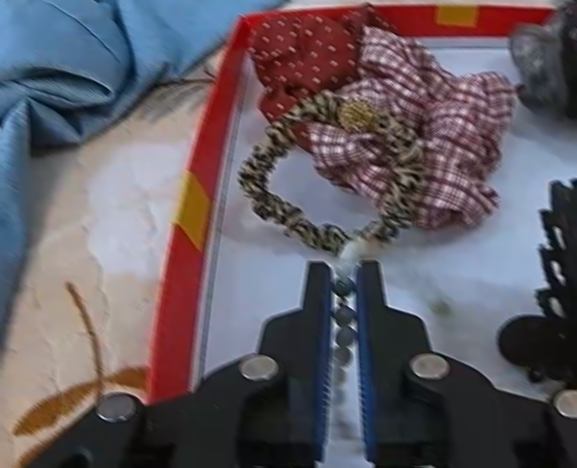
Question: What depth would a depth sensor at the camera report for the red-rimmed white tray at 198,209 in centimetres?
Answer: 17.0 cm.

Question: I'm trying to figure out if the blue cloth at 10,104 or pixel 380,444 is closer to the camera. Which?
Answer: Pixel 380,444.

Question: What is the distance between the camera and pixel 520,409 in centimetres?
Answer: 7.3 cm.

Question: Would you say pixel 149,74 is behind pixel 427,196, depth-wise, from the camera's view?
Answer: Yes.

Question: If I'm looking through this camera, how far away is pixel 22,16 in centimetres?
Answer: 24.0 cm.

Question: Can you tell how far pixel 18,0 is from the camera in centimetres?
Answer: 26.2 cm.

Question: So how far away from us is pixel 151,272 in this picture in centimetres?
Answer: 18.0 cm.

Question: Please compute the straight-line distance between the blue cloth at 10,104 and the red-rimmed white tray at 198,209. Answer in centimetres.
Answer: 12.8 cm.

